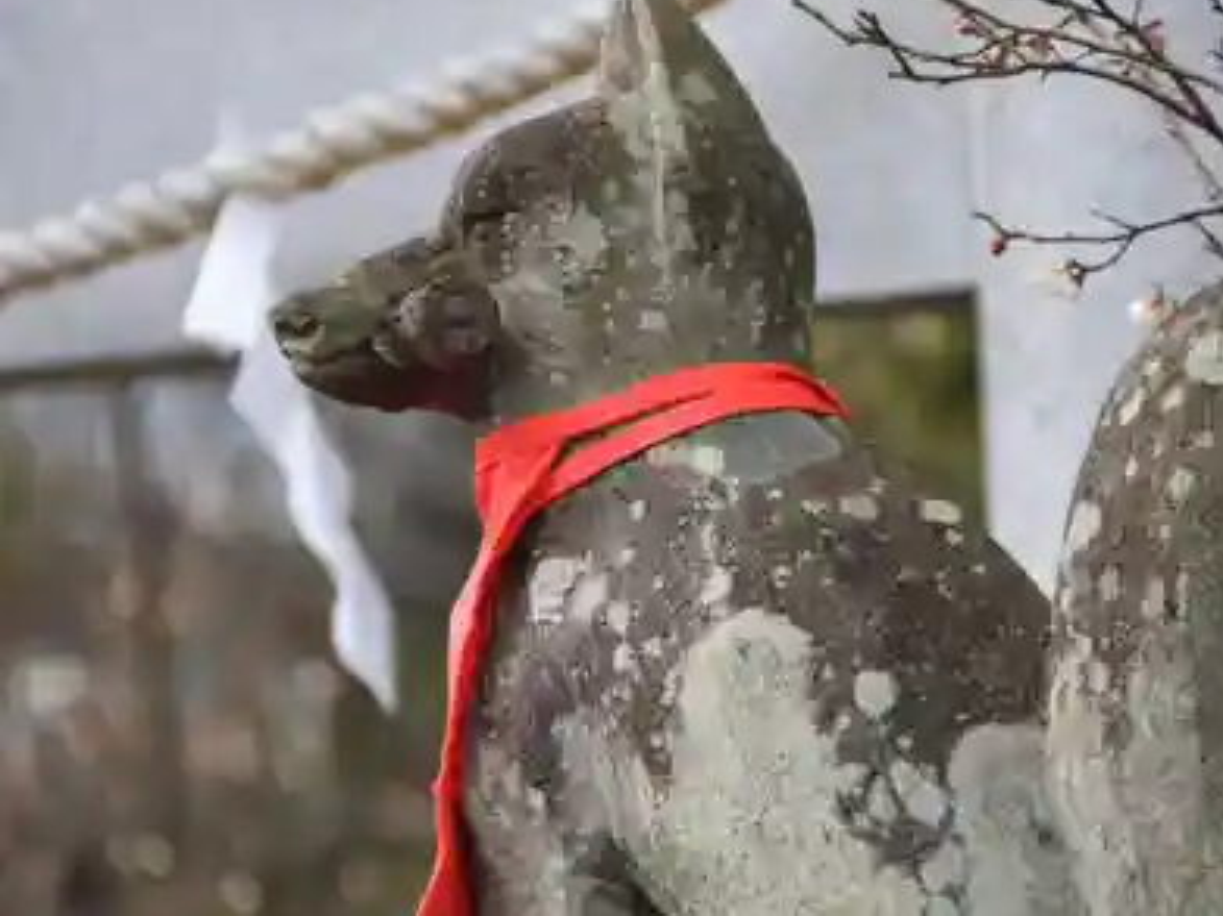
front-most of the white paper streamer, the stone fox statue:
The stone fox statue
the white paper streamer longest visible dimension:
0.40 meters
